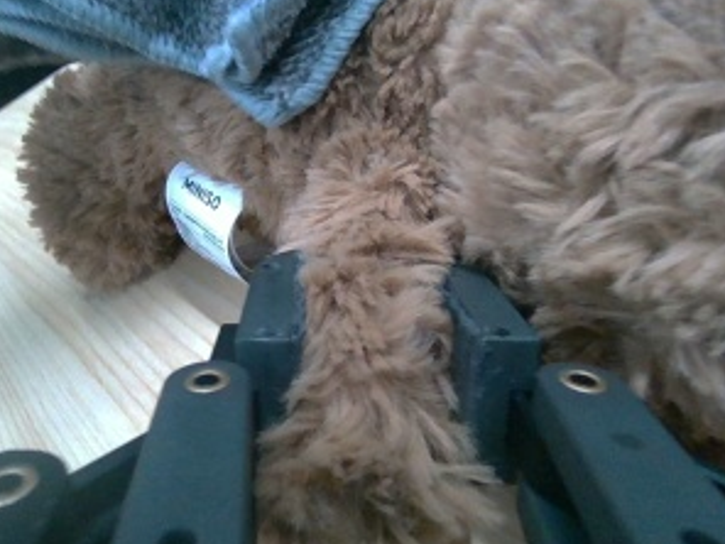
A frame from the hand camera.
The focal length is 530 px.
camera depth of the spot at pixel (689, 25): 7cm
closer one (the spot at pixel (184, 25), the spot at pixel (691, 256)): the spot at pixel (691, 256)
range delta the spot at pixel (74, 344) minus the spot at pixel (650, 385): 14cm
straight-line distance the spot at pixel (74, 344) to the spot at pixel (473, 332): 20cm
